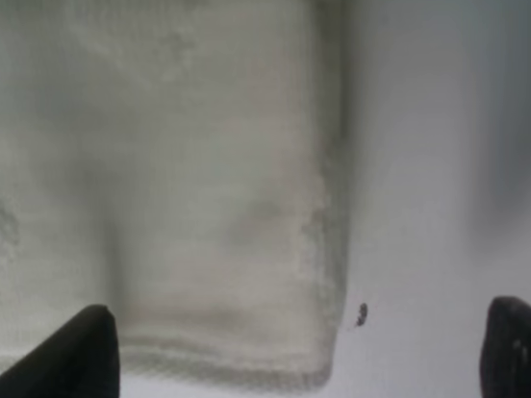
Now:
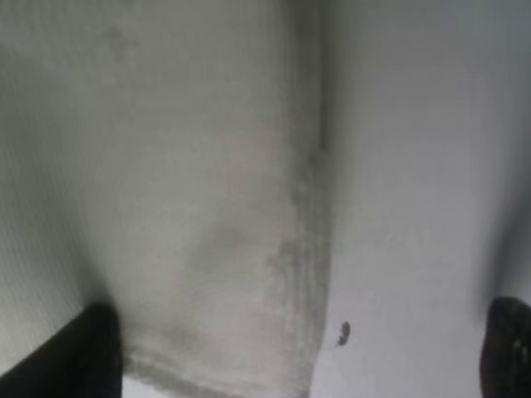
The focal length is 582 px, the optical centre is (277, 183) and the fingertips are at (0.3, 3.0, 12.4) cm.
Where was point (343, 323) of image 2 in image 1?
[361, 304]
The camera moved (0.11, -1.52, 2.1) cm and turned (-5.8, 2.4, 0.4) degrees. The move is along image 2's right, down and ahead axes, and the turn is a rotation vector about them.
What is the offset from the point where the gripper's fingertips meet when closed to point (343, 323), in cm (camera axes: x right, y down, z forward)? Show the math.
Match in image 1: (361, 304)
Lens distortion: small
Corrected for the turn = (361, 304) rotated by (5.8, -2.4, -0.4) degrees = (336, 243)
Disparity in y = 243 - 323 = -80 px
Pixels from centre = 243 - 183 = 60 px
Depth = (focal length · move down - pixels from centre · move ahead) / disparity = (582 · (-1.52) - 60 · 2.1) / (-80) = (-884.64 - 126) / (-80) = -1010.64 / (-80) = 12.6 cm
Right of the camera = (x - centre x) · depth / focal length = (343 - 277) · 12.6 / 582 = 1.4 cm
Down from the camera = (y - centre y) · depth / focal length = (323 - 183) · 12.6 / 582 = 3.0 cm
From the fingertips = (right, down, depth) - fingertips = (1.4, 3.0, 12.6) - (0.3, 3.0, 12.4) = (1.1, 0.0, 0.2) cm
Between the fingers? yes
